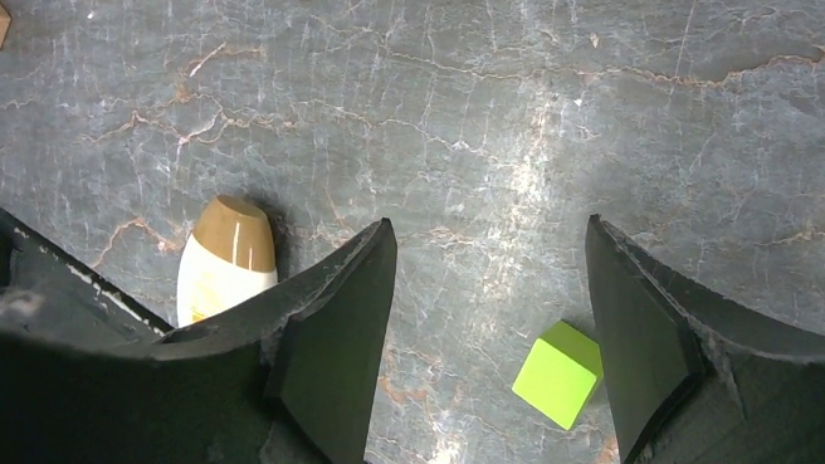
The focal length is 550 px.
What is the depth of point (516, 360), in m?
0.226
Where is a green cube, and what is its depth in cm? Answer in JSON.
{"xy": [559, 376], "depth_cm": 19.2}
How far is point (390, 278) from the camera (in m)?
0.138
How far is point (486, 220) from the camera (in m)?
0.230
